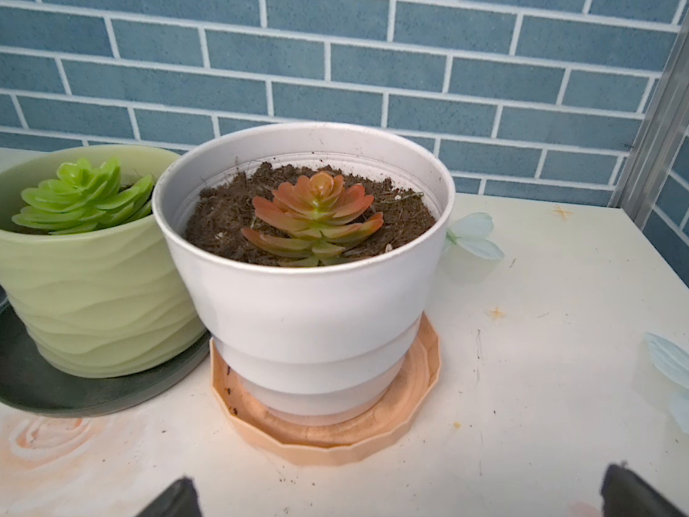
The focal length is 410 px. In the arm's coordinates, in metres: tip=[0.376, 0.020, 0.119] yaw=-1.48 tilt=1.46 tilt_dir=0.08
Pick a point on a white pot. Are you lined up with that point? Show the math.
White pot: pixel (306, 292)
Where the gripper would land if it went straight down: below the picture
Error right in the picture: about -0.032 m
Error up in the picture: about 0.063 m
Picture right, in the arm's axes = (cos(yaw), sin(yaw)) = (cos(-1.48), sin(-1.48)) = (0.091, -0.996)
Picture up, in the arm's axes = (-sin(yaw), cos(yaw)) = (0.996, 0.091)
Move = error right * picture right + error up * picture up = -0.032 * (0.091, -0.996) + 0.063 * (0.996, 0.091) = (0.060, 0.038) m
Goal = tip + move = (0.376, 0.020) + (0.060, 0.038) = (0.436, 0.058) m
Distance to move = sqrt(0.060^2 + 0.038^2) = 0.071 m
Lined up (within 0.02 m)? 0.071 >= 0.02, so no
